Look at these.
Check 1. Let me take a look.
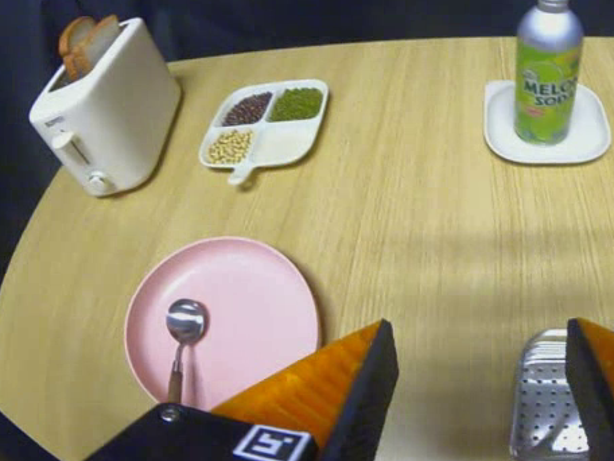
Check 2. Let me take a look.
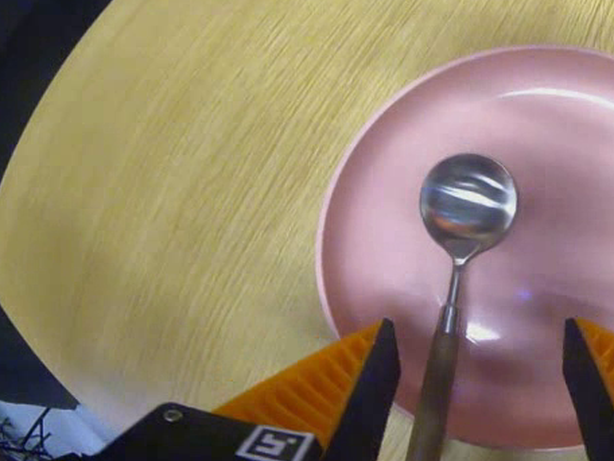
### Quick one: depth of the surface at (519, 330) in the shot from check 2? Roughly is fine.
179 mm.

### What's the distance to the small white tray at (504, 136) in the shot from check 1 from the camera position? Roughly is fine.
422 mm.

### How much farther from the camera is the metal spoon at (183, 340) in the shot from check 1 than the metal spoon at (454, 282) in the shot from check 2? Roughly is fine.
215 mm.

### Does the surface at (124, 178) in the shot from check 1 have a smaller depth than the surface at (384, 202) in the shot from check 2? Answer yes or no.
No.

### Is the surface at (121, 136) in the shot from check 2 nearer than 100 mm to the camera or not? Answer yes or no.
No.

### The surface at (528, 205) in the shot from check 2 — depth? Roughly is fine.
184 mm.

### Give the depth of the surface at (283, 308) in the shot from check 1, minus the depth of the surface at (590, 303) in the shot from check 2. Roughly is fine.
222 mm.

